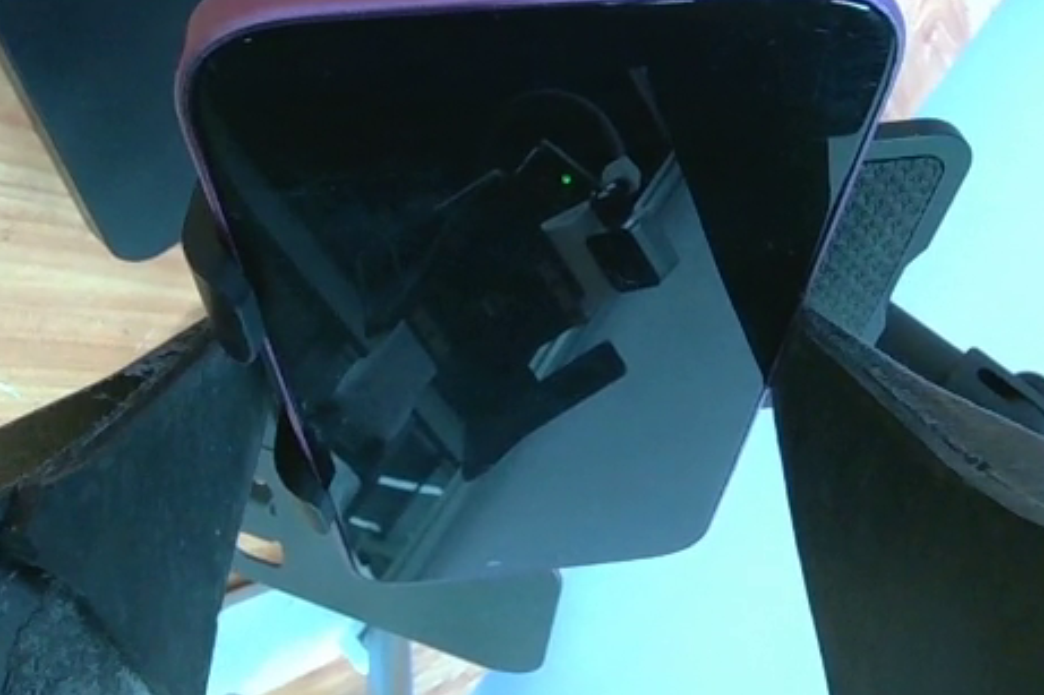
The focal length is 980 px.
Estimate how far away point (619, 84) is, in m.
0.10
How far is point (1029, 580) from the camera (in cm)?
7.5
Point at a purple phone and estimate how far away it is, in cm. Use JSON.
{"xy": [528, 143], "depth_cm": 10.1}
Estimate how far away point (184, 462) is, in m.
0.11
